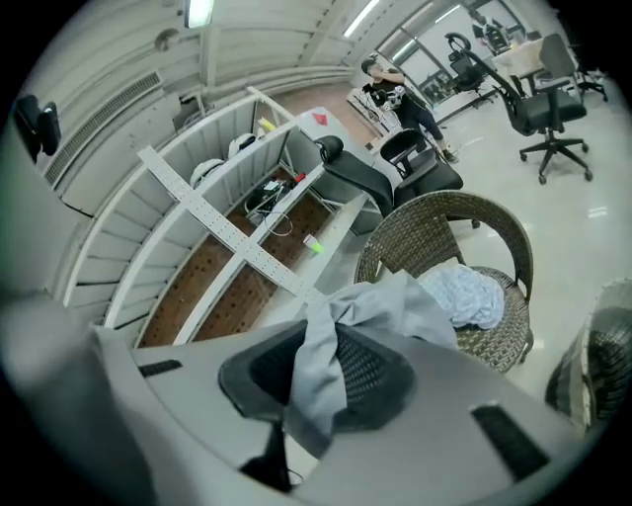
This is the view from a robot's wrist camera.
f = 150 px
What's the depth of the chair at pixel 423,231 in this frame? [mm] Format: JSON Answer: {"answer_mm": 459}
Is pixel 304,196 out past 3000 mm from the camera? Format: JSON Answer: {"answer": false}
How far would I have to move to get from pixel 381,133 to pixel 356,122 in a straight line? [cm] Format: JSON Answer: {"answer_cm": 62.6}
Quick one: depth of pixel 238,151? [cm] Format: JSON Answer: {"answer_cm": 85.7}
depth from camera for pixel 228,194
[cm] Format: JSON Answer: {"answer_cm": 101.8}
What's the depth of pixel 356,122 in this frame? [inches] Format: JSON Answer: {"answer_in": 93.5}
